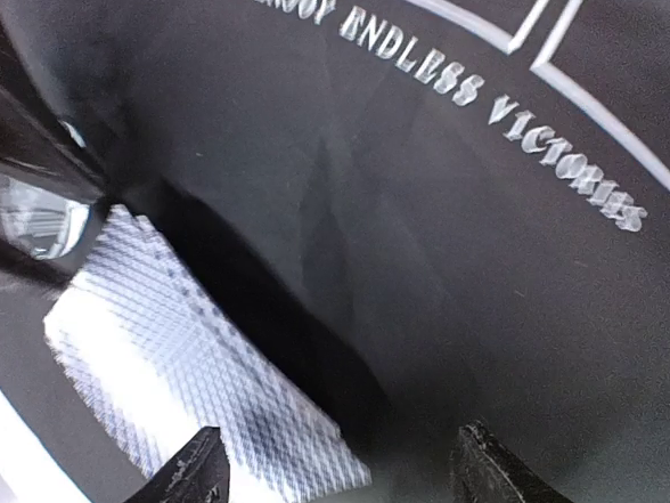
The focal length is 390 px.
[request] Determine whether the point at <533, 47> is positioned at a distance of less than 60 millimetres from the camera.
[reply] No
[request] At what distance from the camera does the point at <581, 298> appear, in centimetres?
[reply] From where the picture was taken, the point at <581, 298> is about 8.8 centimetres away.
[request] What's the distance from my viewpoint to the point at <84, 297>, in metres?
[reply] The point at <84, 297> lies at roughly 0.105 metres from the camera.
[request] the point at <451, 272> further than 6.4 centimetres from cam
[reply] Yes
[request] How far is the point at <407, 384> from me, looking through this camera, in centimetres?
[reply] In this image, the depth of the point at <407, 384> is roughly 10.2 centimetres.
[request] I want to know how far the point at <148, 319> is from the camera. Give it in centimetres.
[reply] Relative to the camera, the point at <148, 319> sits at a depth of 9.9 centimetres.
